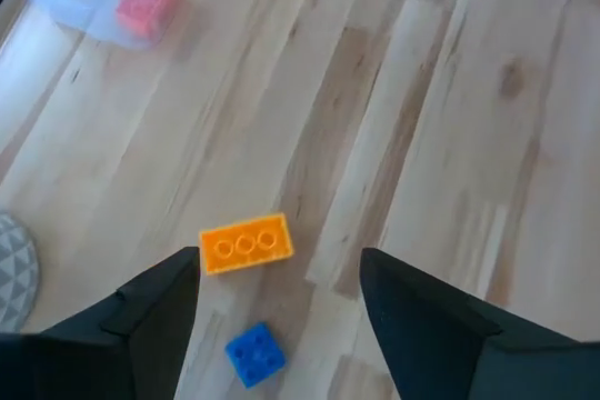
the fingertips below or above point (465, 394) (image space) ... above
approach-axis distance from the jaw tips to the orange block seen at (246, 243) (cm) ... 13.9
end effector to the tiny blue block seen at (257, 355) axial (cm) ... 9.9
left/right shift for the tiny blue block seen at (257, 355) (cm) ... left: 0.8
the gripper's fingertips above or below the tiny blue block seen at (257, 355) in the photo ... above
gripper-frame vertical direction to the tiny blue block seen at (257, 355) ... down
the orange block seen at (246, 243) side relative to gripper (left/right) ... left
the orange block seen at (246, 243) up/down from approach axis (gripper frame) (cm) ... down: 6.1
